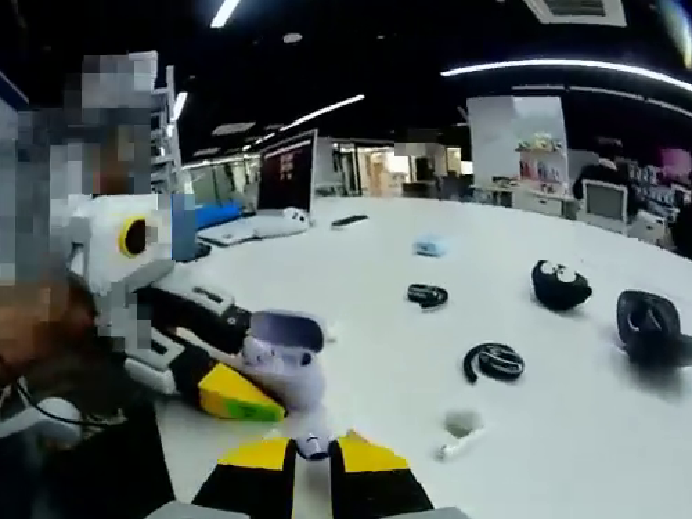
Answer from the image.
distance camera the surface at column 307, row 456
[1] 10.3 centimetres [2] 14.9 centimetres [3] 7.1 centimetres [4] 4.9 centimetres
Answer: 1
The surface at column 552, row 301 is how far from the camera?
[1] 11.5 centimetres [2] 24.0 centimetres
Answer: 2
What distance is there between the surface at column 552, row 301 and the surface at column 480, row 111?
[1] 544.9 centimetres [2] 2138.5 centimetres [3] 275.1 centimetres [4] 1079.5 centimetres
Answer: 1
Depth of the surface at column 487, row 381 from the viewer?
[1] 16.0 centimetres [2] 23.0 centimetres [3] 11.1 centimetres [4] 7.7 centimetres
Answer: 1
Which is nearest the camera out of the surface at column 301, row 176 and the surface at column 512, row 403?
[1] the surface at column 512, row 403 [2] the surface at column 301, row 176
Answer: 1
